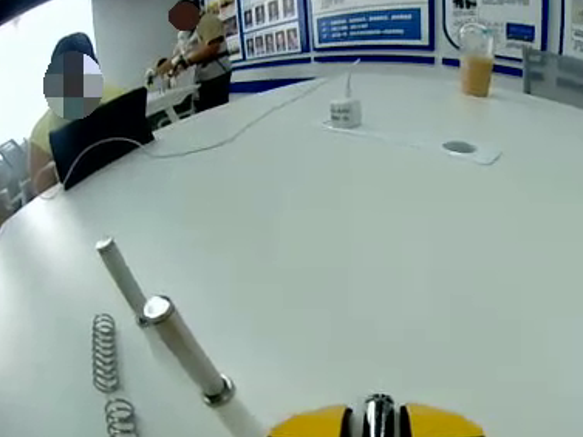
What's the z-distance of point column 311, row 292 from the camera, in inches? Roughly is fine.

7 in

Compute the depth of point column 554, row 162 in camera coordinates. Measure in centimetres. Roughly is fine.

28 cm

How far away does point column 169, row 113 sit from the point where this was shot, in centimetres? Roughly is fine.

201 cm

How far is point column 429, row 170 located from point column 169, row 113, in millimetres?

2083 mm

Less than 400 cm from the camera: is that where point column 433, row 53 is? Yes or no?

Yes

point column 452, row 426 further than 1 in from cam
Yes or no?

Yes

